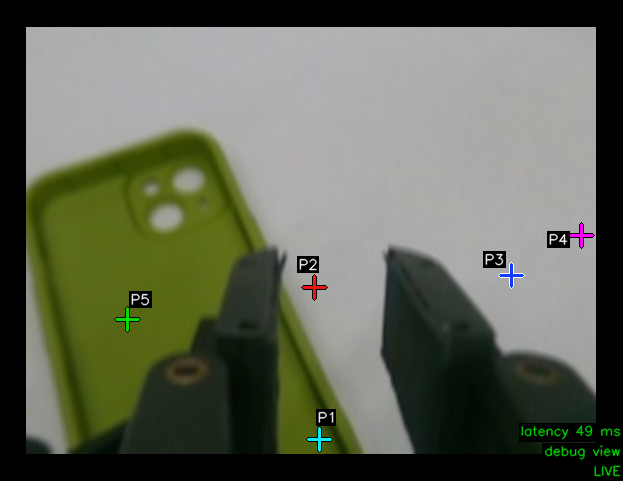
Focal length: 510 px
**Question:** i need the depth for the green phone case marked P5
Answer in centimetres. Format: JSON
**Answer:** {"value_cm": 16.5}

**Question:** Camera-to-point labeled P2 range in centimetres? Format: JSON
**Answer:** {"value_cm": 17.6}

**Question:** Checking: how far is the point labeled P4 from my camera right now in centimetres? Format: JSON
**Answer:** {"value_cm": 19.0}

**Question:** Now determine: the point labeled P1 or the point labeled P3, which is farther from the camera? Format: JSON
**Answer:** {"value": "point labeled P3"}

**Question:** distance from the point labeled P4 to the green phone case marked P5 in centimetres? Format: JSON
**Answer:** {"value_cm": 16.4}

